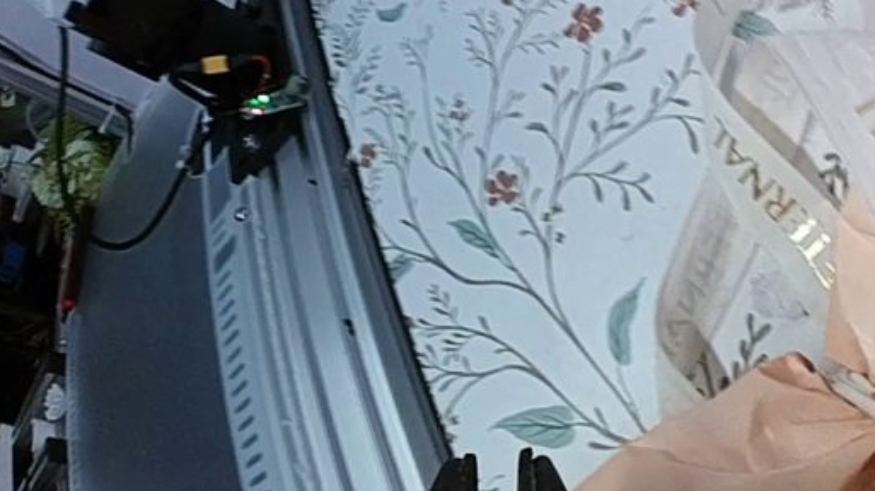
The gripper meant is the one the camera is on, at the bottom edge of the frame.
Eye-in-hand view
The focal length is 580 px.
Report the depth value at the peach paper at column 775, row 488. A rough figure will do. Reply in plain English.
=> The camera sees the peach paper at column 775, row 488 at a depth of 99 mm.
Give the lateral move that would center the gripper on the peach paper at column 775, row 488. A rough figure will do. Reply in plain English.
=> With respect to the gripper tips, the lateral displacement of the peach paper at column 775, row 488 is 58 mm right.
